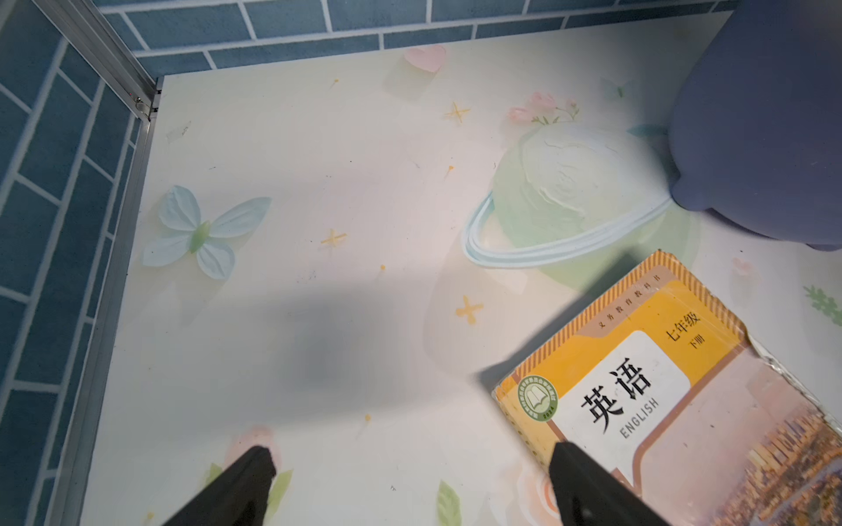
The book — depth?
0.22 m
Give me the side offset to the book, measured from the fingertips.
right: 0.18 m
